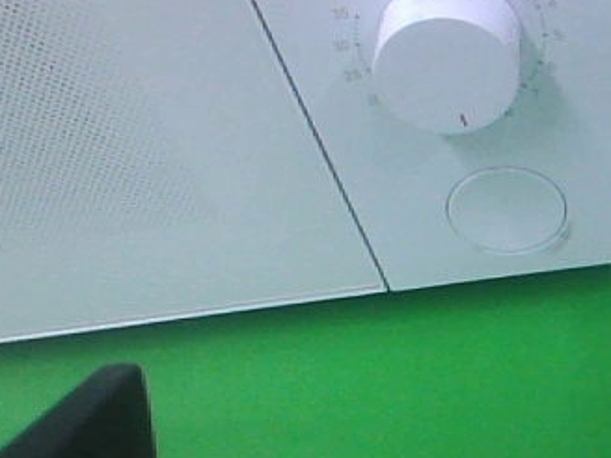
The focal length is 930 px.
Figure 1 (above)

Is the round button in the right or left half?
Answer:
right
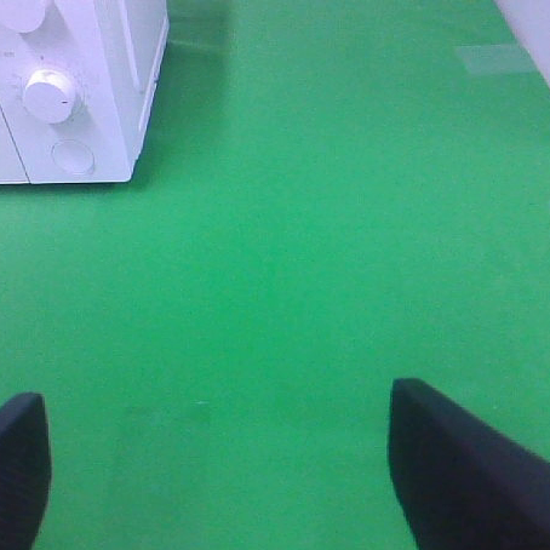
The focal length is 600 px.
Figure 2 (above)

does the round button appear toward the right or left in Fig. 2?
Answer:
left
